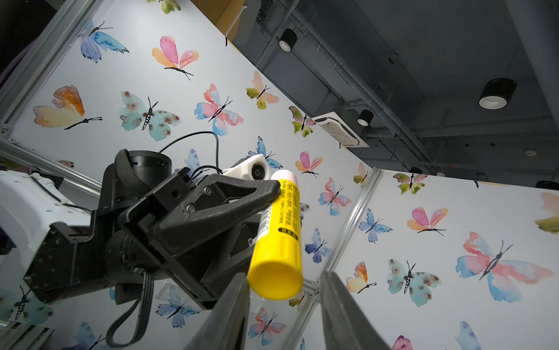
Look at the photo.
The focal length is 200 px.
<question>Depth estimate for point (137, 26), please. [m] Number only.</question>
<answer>0.519</answer>
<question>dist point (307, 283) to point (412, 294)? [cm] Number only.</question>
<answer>36.8</answer>
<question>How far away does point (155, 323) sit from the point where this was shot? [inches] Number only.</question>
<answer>25.0</answer>
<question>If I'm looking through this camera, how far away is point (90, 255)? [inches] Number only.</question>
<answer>7.1</answer>
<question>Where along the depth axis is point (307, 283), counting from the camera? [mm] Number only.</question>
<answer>798</answer>
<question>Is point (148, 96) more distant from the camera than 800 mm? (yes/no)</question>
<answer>No</answer>
